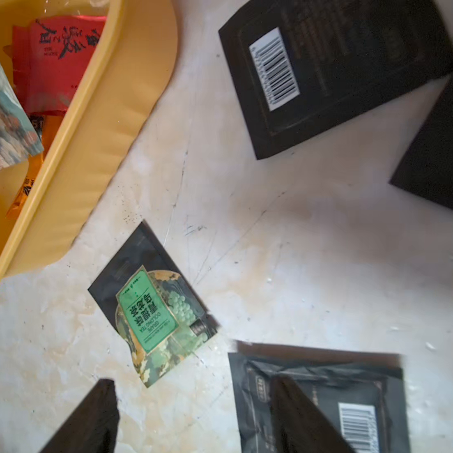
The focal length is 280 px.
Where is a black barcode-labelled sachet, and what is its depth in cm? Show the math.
Location: (269, 52)
Edges: (263, 36), (285, 103)
Span in pixels = sqrt((285 - 263)^2 + (103 - 36)^2) = 71 px
True span ≈ 3.7 cm
Distance = focal length * true span / span in pixels = 280 * 3.7 / 71 = 14.6 cm
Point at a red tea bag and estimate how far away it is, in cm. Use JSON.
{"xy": [55, 43], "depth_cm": 18.6}
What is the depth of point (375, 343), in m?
0.14
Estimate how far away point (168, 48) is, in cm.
16.4
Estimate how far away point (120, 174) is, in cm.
21.2
